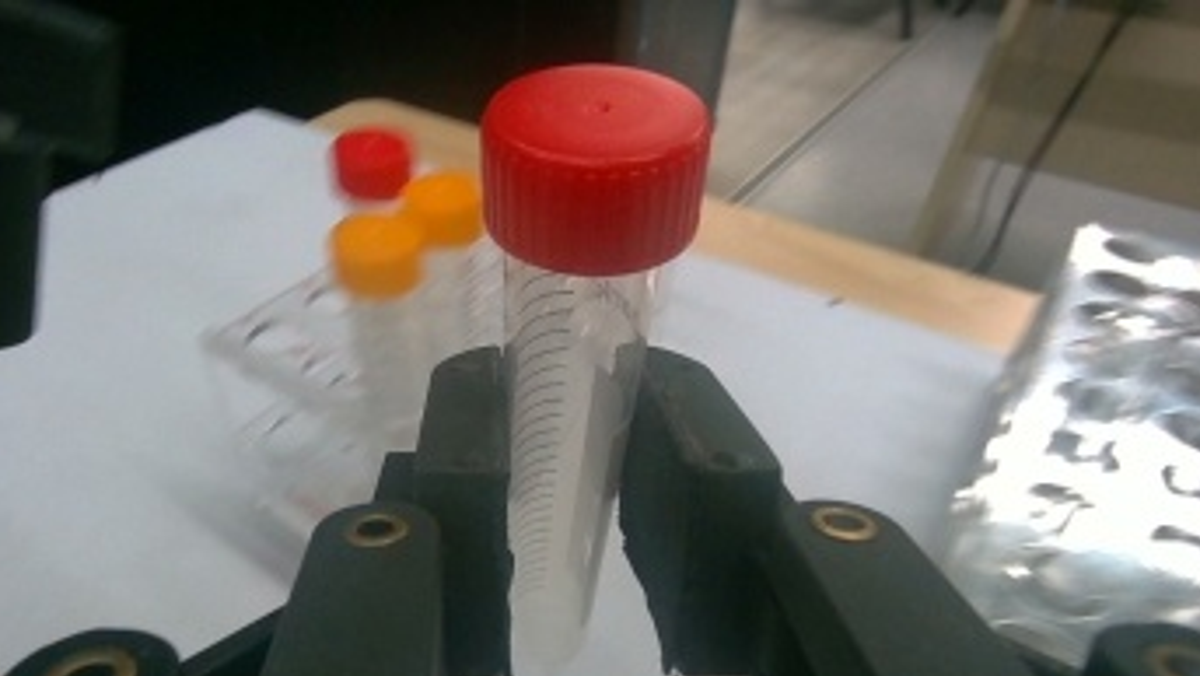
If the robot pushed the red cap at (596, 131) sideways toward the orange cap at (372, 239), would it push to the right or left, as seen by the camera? Left.
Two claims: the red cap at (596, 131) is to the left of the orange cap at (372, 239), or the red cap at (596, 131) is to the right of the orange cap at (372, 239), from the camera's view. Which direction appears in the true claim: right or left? Right.
